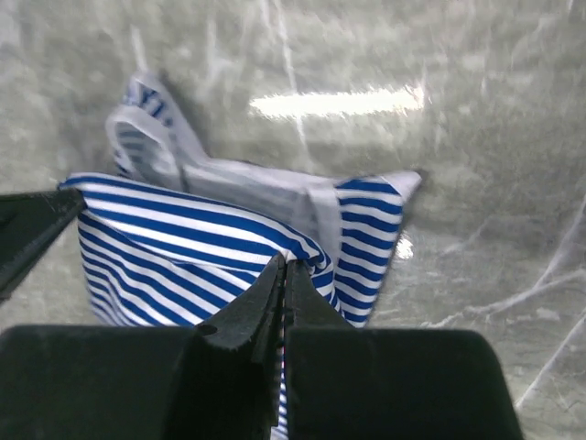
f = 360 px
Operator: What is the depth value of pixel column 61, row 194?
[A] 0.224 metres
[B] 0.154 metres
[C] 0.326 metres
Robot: A
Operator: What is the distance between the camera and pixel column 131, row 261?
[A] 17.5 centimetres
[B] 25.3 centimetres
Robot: B
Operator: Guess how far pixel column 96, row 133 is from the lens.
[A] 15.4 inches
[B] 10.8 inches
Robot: B
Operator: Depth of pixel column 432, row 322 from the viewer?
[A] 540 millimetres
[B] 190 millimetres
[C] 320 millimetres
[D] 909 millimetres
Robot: B
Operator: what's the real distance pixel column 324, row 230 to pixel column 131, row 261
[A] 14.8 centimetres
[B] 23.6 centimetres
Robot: A
